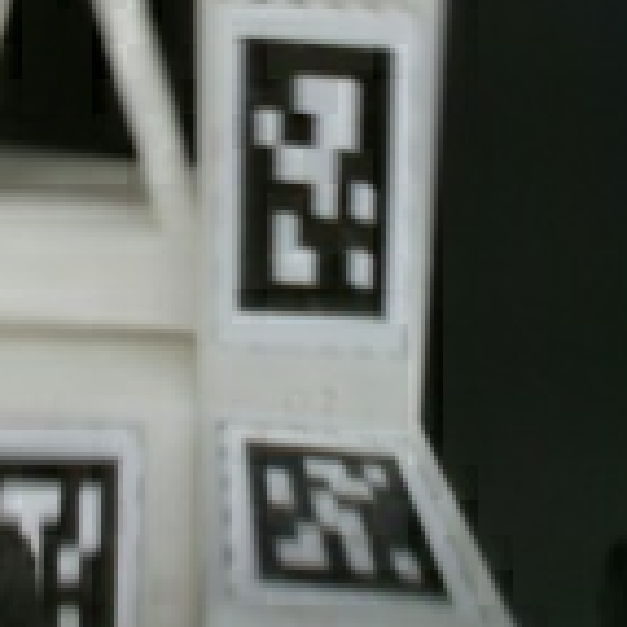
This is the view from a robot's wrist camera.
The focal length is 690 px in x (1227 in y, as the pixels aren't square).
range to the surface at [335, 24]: 88 mm.
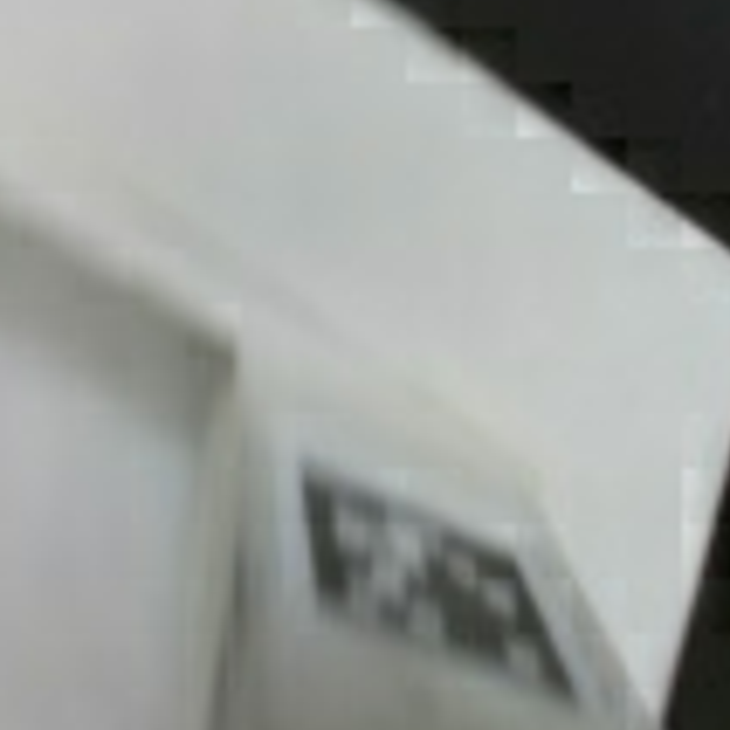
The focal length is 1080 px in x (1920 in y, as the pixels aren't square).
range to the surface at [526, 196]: 121 mm.
